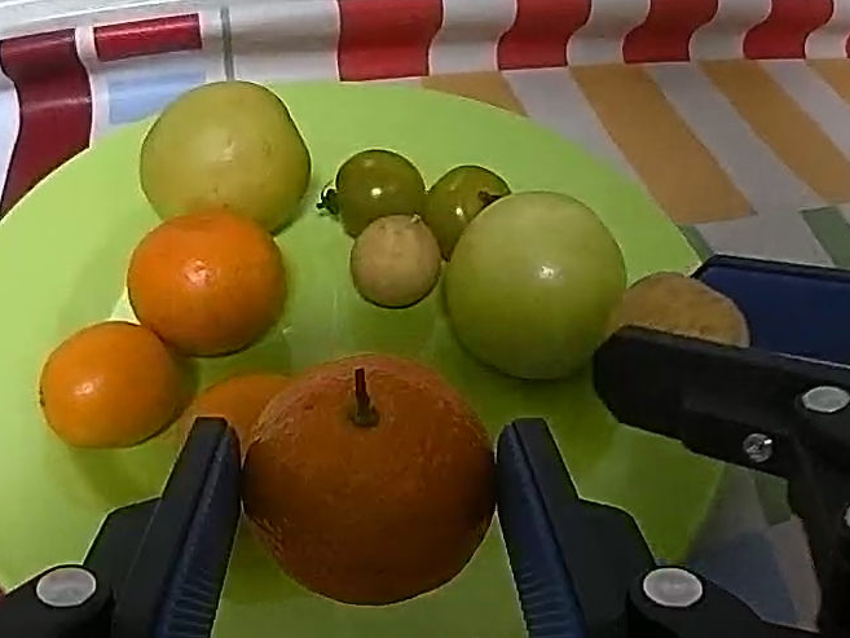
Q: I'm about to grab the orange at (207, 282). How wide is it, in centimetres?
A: 4.1 centimetres.
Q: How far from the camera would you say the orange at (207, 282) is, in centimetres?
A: 19.7 centimetres.
